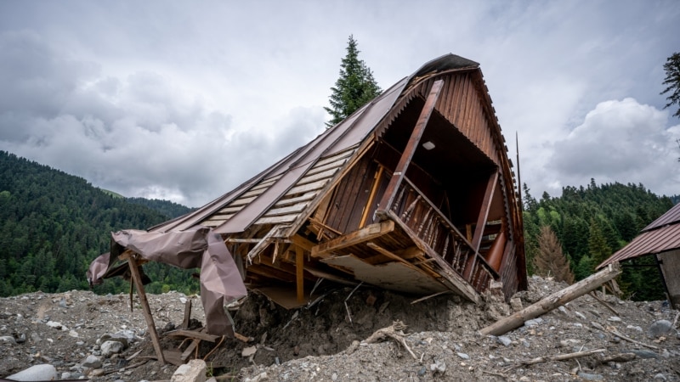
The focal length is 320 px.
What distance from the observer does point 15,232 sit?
71.6 metres

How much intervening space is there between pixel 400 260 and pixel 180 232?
142 inches

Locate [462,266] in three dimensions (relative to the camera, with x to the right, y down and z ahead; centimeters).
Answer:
(268, 166, 701)

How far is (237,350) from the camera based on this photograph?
6.66m

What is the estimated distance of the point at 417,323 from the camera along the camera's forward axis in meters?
6.21

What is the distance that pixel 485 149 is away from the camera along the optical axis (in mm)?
8617

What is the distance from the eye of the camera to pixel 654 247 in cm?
1130

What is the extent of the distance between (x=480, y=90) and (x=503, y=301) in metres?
5.61

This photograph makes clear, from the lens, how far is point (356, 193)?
7016mm

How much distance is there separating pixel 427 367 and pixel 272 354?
326 centimetres

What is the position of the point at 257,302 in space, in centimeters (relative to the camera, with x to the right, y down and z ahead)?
(-213, 287, 824)

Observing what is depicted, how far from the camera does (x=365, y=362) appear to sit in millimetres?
4523

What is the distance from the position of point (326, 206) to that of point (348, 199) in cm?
70

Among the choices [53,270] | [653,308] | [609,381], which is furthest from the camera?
[53,270]

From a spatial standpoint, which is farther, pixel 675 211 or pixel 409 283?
pixel 675 211

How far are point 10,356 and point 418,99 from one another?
1136cm

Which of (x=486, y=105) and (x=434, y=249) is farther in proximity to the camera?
(x=486, y=105)

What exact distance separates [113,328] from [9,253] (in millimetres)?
80825

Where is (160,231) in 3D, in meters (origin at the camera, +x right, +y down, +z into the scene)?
(-3.94, 0.89, 7.05)

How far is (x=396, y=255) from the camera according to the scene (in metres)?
5.53

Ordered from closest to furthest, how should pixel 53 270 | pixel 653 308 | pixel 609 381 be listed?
pixel 609 381 → pixel 653 308 → pixel 53 270

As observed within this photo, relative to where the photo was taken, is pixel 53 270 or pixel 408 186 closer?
pixel 408 186

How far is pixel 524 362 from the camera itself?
438 cm
